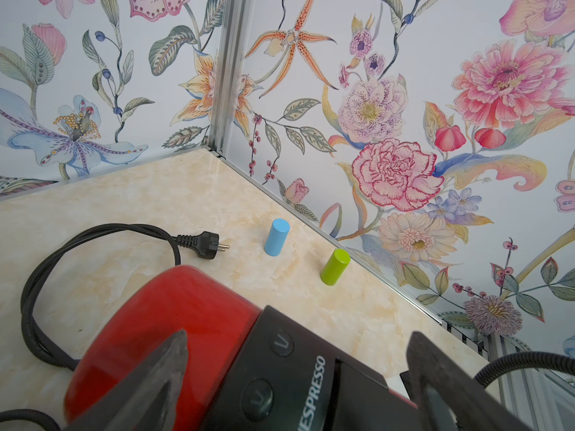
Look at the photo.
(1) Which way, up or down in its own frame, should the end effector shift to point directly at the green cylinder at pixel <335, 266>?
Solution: down
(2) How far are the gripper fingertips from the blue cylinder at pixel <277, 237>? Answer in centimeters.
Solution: 29.7
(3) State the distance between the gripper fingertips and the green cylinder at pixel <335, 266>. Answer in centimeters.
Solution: 30.4
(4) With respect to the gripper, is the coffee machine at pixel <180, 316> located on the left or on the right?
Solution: left
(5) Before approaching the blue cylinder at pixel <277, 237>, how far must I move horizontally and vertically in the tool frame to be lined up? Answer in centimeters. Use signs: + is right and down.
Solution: -3.4, 12.6
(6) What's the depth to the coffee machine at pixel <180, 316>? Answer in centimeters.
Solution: 10.9
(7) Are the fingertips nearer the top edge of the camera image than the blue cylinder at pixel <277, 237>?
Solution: no
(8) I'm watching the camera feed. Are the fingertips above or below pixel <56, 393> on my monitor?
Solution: above
